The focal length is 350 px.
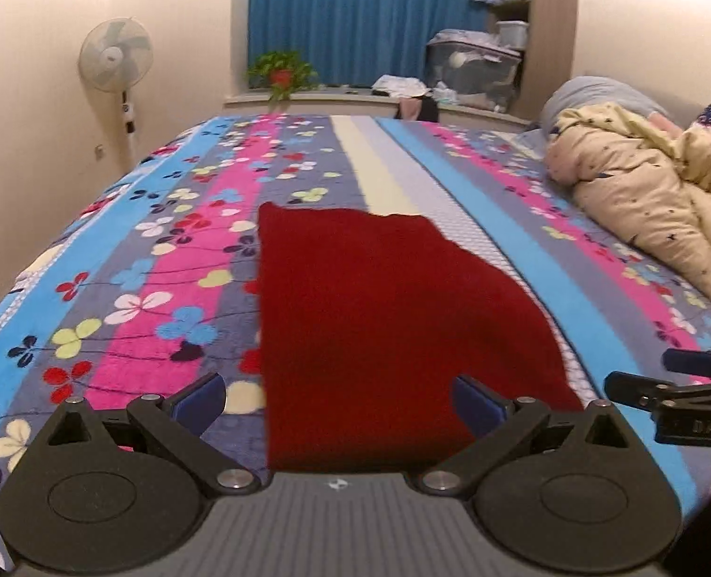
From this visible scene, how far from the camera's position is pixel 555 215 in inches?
29.26

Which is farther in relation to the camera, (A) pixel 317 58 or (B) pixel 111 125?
(A) pixel 317 58

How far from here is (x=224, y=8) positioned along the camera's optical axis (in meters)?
1.397

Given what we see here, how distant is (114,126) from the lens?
153.0 centimetres

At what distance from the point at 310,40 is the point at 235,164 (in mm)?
1950

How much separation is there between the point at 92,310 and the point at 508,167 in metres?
1.182

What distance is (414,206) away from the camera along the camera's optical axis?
65.3 centimetres

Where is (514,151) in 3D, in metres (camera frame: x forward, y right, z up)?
(1.289, 0.669, 0.576)

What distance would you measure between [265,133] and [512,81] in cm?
178.0

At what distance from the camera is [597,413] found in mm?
76

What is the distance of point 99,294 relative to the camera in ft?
1.199

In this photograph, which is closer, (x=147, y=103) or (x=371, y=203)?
(x=371, y=203)

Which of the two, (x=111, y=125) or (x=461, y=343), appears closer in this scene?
(x=461, y=343)

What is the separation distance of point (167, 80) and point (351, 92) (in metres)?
1.156

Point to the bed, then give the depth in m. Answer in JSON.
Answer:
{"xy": [115, 241], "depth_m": 0.476}

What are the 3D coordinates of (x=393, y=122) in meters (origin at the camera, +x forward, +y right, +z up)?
(1.414, 0.172, 0.725)

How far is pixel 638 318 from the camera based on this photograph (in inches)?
16.65

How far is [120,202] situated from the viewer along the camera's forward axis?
0.594 metres
